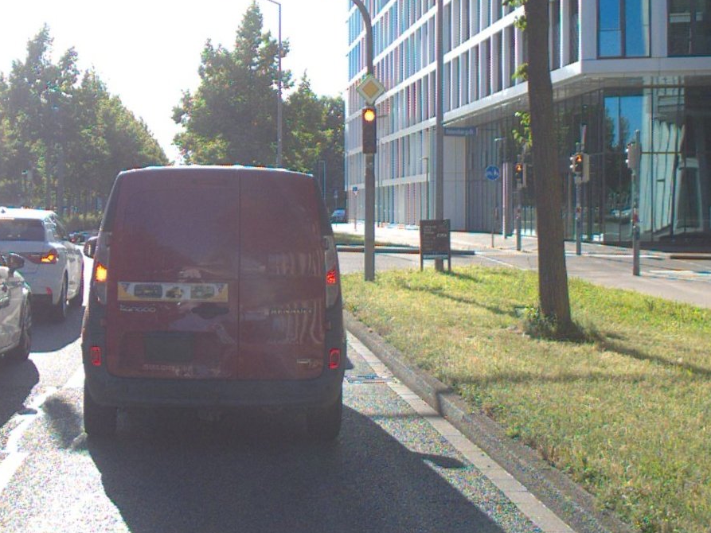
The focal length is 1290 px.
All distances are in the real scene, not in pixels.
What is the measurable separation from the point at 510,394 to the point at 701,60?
142 ft

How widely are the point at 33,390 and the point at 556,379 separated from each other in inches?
171

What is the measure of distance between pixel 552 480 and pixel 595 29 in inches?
1797

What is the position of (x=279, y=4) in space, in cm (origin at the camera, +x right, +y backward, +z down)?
(-320, -5370, -1053)

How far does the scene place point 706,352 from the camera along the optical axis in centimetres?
1340

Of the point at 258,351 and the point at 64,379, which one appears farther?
the point at 64,379

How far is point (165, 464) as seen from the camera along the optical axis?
777 centimetres

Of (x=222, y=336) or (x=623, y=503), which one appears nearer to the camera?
(x=623, y=503)

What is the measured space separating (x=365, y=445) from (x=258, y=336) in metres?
1.06

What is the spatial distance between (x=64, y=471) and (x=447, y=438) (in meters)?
2.75

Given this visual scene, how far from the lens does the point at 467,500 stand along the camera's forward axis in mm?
7140

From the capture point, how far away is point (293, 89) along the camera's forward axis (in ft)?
218

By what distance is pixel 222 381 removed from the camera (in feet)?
26.6

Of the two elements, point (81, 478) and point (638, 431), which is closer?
point (81, 478)

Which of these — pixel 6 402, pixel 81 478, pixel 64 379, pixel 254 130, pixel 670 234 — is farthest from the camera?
pixel 254 130

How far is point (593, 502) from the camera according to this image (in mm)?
6628

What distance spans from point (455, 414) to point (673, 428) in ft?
6.02

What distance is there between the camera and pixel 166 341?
8219mm

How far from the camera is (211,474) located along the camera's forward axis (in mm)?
7710

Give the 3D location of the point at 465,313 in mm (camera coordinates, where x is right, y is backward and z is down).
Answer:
(1440, -17277, 581)

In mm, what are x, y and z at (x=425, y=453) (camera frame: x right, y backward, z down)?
(446, -8434, 1147)

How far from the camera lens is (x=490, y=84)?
6646cm

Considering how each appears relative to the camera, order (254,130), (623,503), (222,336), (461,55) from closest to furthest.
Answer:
1. (623,503)
2. (222,336)
3. (254,130)
4. (461,55)
